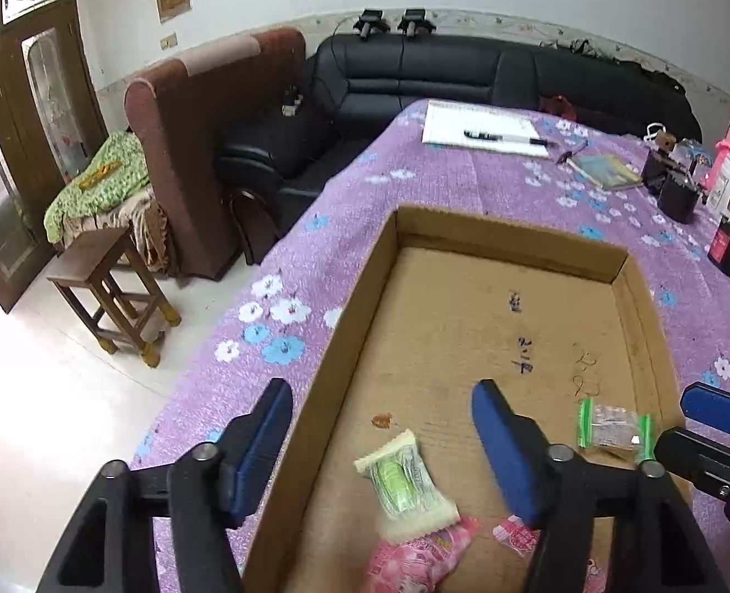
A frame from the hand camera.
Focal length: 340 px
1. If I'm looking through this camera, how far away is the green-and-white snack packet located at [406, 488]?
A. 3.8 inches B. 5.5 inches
B
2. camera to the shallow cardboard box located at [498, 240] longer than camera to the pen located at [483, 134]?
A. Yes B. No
B
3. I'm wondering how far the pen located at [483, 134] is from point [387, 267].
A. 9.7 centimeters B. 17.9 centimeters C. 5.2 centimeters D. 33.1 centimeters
D
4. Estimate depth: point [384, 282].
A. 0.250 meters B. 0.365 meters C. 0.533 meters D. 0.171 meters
A
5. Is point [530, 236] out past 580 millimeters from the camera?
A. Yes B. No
B
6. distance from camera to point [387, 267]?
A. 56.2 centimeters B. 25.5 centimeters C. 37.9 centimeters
B
